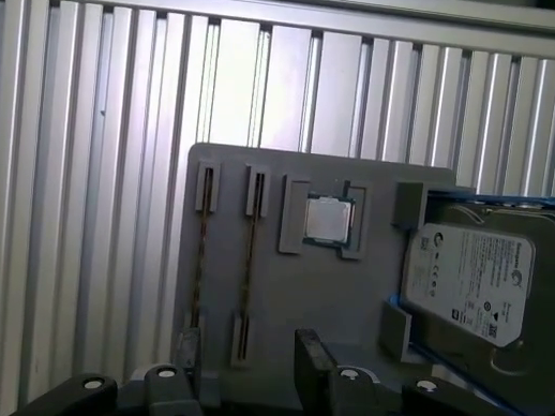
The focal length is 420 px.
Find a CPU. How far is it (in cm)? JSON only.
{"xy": [325, 218], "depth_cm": 31.1}
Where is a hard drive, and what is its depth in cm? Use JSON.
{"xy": [475, 281], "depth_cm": 24.0}
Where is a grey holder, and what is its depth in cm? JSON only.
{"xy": [303, 301], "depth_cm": 32.2}
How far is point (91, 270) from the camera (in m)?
0.324
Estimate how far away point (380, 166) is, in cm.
31.9
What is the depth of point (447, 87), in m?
0.325
